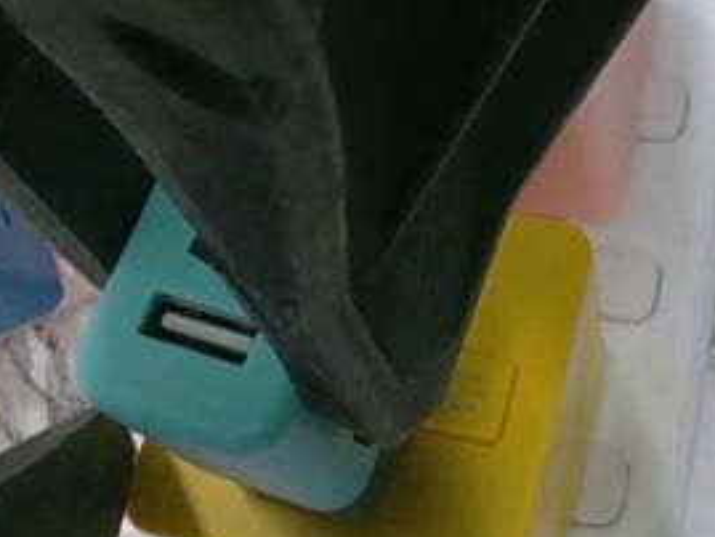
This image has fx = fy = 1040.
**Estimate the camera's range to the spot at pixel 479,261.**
11.0 cm

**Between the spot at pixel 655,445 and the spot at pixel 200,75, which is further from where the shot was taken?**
the spot at pixel 655,445

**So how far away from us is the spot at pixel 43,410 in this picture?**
31.1 cm

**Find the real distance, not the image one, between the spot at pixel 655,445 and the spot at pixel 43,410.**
18.8 cm

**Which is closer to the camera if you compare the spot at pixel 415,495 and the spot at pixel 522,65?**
the spot at pixel 522,65

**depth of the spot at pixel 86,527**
13.5 cm

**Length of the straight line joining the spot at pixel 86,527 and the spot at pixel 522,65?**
8.0 cm

